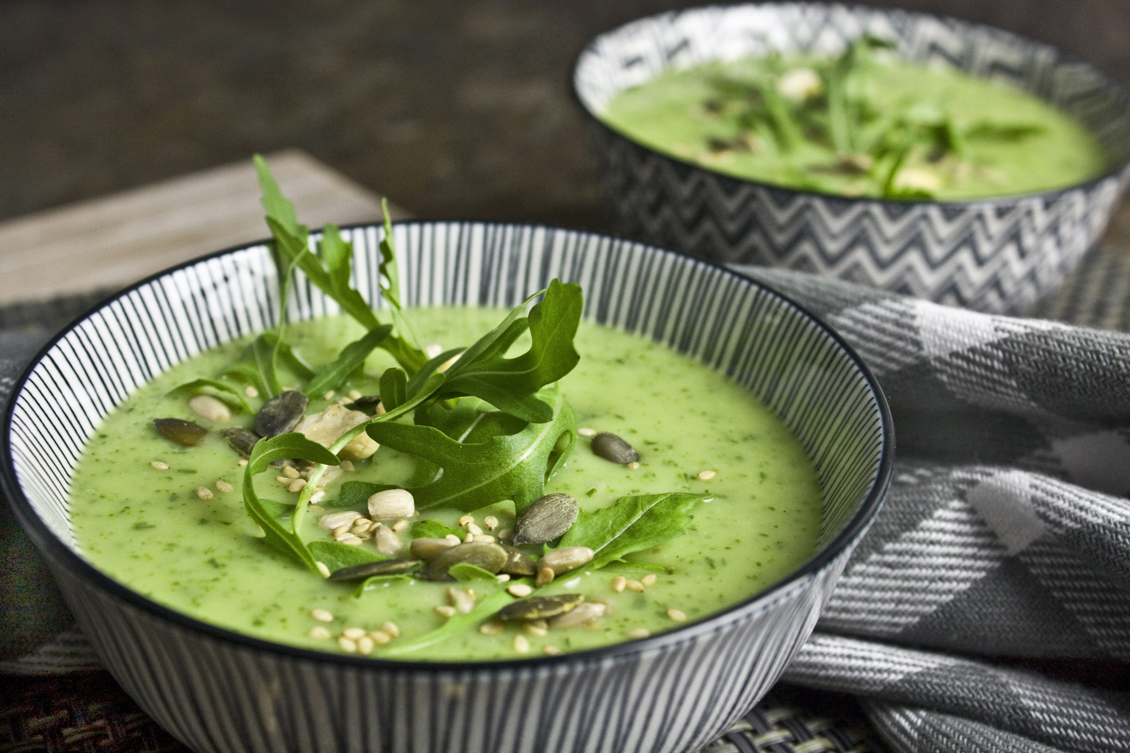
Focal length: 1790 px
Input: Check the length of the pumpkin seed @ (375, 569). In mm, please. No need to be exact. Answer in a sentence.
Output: At full length, the pumpkin seed @ (375, 569) measures close to 15 mm.
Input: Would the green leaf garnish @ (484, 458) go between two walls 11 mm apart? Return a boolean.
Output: false
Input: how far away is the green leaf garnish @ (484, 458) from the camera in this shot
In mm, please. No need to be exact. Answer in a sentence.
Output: The green leaf garnish @ (484, 458) is at a depth of 300 mm.
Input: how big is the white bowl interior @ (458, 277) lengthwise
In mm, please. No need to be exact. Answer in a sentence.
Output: Taking its longest dimension, the white bowl interior @ (458, 277) measures about 156 mm.
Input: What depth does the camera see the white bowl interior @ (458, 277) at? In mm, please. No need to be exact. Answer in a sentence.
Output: The distance between the lens and the white bowl interior @ (458, 277) is 374 mm.
